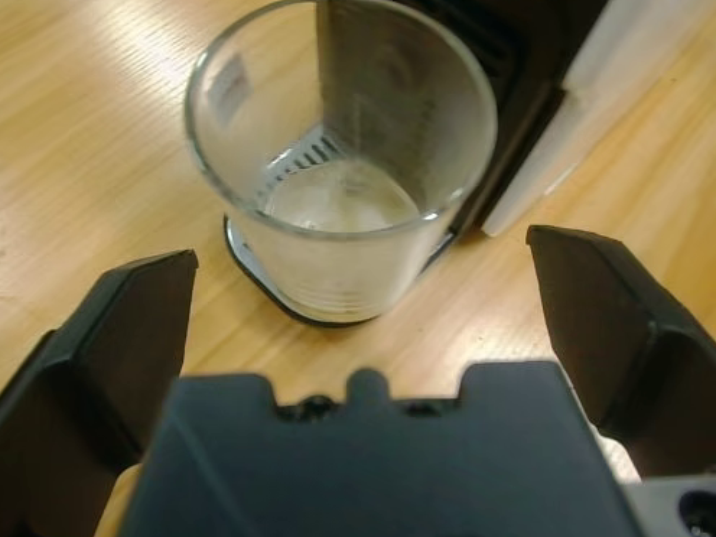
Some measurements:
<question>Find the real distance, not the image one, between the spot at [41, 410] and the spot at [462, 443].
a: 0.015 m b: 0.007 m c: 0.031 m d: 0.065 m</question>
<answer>d</answer>
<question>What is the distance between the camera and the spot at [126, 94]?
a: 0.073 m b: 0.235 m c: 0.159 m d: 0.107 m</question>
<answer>b</answer>
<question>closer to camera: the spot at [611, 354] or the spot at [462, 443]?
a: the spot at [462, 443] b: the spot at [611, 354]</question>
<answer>a</answer>
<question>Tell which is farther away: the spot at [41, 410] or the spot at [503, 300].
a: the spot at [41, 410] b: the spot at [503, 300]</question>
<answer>b</answer>
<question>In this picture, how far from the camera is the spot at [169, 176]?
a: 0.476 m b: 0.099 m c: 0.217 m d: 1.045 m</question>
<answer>c</answer>
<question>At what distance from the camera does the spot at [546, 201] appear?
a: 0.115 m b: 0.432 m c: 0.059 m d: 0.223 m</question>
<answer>d</answer>
